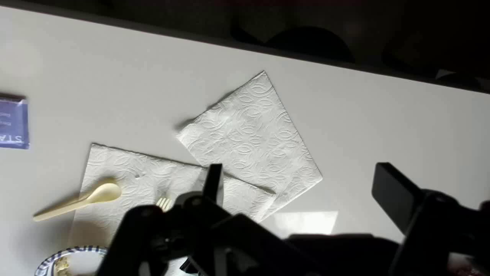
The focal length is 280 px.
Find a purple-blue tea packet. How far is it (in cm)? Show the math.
Location: (14, 131)
Endpoints: (14, 97), (14, 148)
Size in the image = 148 − 97 = 51 px
Real size ≈ 7.5 cm
Distance = focal length × real size / size in the image = 280 × 7.5 / 51 = 41.2 cm
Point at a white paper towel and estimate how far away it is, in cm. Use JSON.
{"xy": [242, 135], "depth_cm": 50.2}
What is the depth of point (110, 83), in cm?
40.7
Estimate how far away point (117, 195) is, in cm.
48.6
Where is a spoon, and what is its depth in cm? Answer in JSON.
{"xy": [106, 193], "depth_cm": 48.1}
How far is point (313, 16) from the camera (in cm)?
124.6
